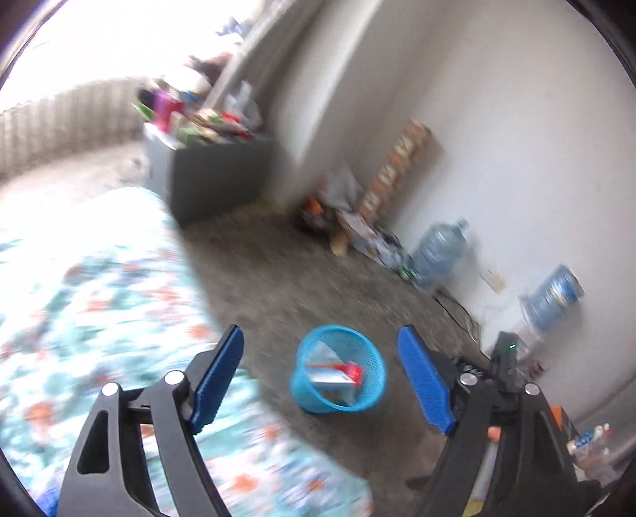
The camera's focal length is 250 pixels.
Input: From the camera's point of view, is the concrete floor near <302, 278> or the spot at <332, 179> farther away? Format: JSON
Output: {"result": "spot at <332, 179>"}
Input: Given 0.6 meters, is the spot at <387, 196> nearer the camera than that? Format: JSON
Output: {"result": false}
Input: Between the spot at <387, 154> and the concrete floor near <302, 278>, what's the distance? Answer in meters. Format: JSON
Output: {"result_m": 1.00}
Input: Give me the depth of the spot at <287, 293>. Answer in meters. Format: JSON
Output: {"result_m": 0.97}
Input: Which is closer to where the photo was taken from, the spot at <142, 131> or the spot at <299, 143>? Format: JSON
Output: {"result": "spot at <299, 143>"}
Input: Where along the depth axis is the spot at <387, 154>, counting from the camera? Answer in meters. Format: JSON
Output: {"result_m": 1.42}
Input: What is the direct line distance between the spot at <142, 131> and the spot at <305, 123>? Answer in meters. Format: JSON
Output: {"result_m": 1.54}
